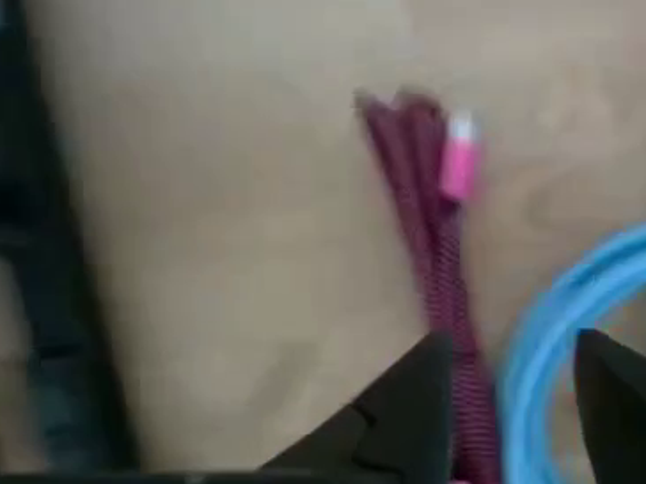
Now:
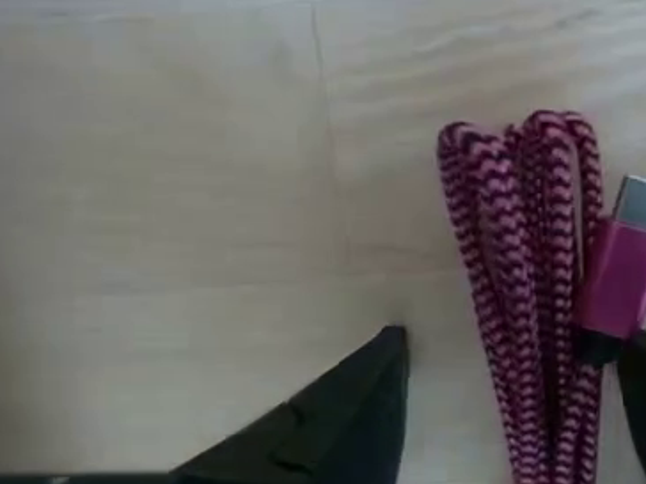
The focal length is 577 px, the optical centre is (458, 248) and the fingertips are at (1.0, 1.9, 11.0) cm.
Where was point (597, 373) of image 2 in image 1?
[455, 222]
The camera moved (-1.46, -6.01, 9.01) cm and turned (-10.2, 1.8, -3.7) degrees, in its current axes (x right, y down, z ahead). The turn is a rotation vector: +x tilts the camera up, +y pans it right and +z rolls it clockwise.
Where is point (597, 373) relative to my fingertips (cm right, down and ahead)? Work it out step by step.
Match in image 1: (455, 222)
Lens distortion: small
Corrected for the turn = (455, 222) rotated by (10.2, -1.8, 3.7) degrees = (442, 116)
Disparity in y = 116 - 373 = -257 px
Pixels from centre = 116 - 248 = -132 px
Depth = (focal length · move down - pixels from centre · move ahead) / disparity = (577 · (-6.01) - (-132) · 9.01) / (-257) = (-3467.77 - (-1189.32)) / (-257) = -2278.45 / (-257) = 8.9 cm
Right of the camera = (x - centre x) · depth / focal length = (597 - 458) · 8.9 / 577 = 2.1 cm
Down from the camera = (y - centre y) · depth / focal length = (373 - 248) · 8.9 / 577 = 1.9 cm
From the fingertips = (right, down, depth) - fingertips = (2.1, 1.9, 8.9) - (1.0, 1.9, 11.0) = (1.1, 0.0, -2.1) cm
Would the fingertips close on that exact spot? yes
